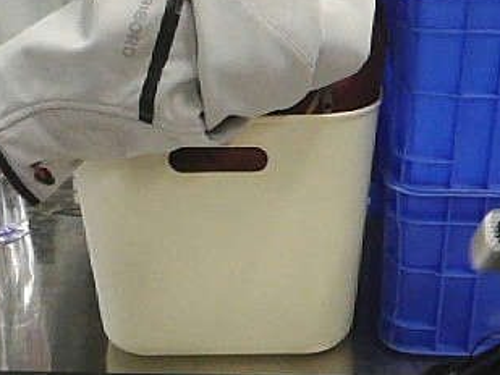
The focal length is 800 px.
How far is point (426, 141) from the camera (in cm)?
62.5
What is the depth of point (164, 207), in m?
0.632
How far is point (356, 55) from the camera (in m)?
0.536
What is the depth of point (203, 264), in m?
0.657
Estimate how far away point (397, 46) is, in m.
0.623
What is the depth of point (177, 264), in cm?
65.5
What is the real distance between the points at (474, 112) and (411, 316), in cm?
19.2
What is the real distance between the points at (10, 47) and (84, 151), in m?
0.081
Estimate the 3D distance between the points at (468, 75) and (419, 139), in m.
0.063
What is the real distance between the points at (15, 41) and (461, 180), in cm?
34.6
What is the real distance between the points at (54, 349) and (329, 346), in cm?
25.2
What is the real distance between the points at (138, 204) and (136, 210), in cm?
0.6
